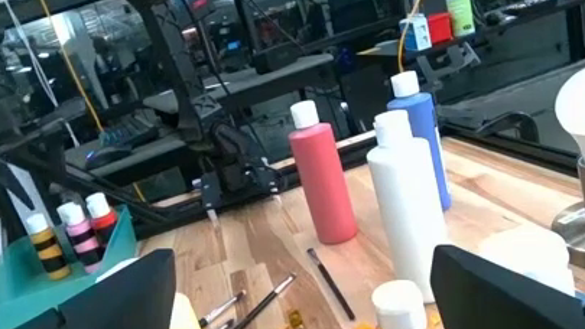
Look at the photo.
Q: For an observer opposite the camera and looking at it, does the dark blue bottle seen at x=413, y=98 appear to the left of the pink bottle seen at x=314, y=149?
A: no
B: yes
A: B: yes
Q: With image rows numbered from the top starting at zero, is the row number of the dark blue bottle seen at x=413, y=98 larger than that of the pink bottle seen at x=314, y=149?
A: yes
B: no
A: B: no
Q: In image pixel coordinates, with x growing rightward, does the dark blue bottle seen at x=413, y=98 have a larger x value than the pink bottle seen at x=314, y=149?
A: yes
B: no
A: A: yes
